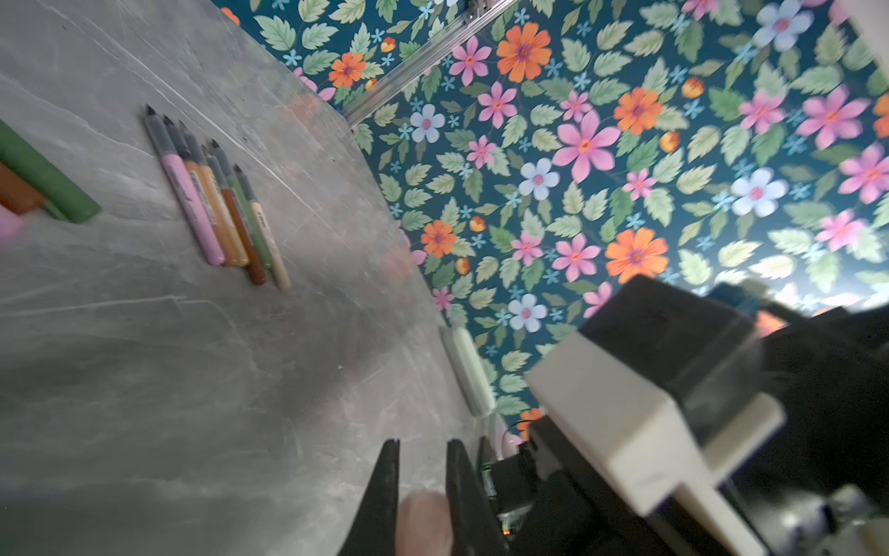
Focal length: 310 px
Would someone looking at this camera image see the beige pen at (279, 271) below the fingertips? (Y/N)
N
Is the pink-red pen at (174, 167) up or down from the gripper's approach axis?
up
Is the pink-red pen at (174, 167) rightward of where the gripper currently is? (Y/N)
N
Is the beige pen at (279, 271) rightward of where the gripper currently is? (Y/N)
N
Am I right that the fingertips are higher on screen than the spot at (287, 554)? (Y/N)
Y
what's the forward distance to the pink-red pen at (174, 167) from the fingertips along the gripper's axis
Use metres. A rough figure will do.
0.17m
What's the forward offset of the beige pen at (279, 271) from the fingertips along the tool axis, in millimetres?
188mm
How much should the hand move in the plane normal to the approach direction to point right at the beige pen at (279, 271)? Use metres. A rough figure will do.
left by 0.13m, then down by 0.03m
